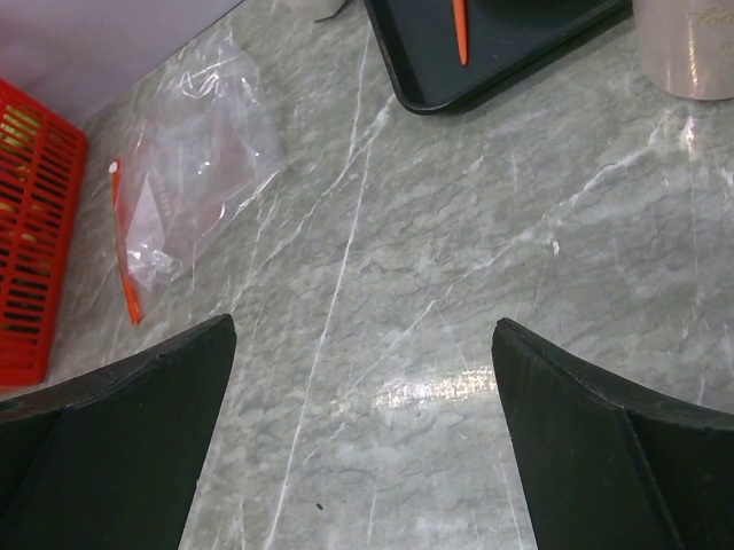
The depth at pixel (x=643, y=67) is 262mm.
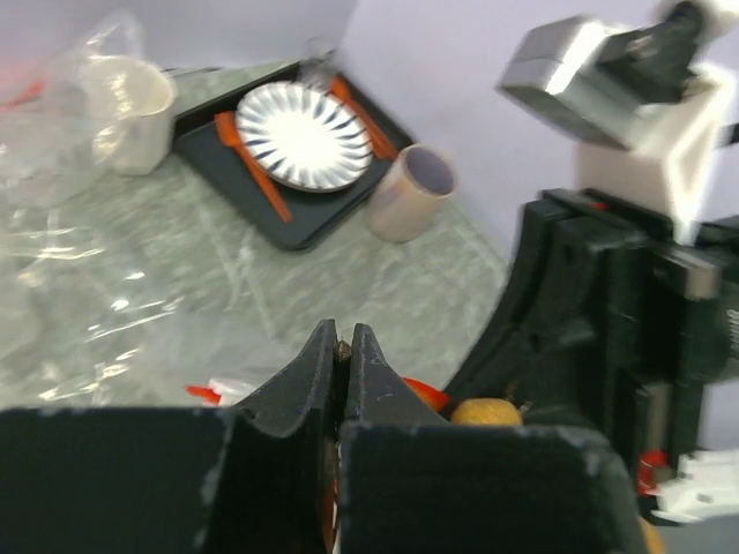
The depth at pixel (x=198, y=121) is 606mm.
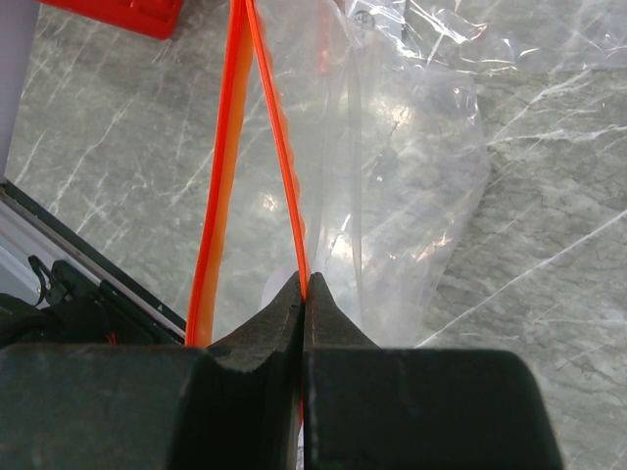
The depth at pixel (x=283, y=325) is 92mm.
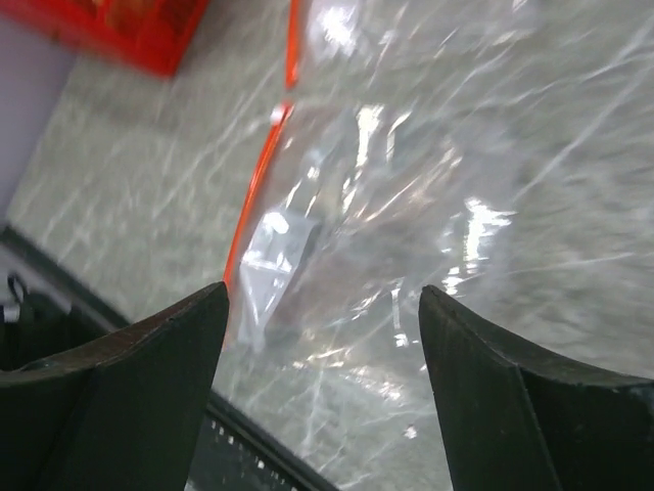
The depth at pixel (x=66, y=146) is 588mm.
